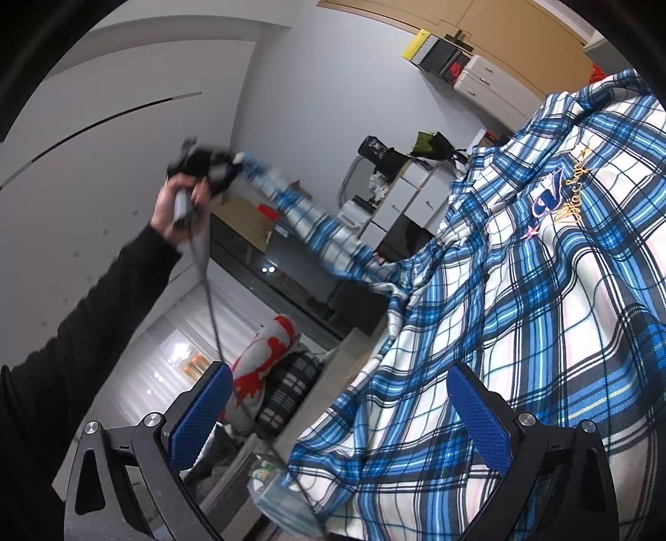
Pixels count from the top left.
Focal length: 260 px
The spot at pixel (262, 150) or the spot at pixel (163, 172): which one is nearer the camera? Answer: the spot at pixel (163, 172)
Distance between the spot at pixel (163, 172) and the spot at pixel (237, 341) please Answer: 1.94 m
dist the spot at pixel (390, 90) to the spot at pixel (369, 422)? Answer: 1.89 m
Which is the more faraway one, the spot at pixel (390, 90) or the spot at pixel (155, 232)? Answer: the spot at pixel (390, 90)
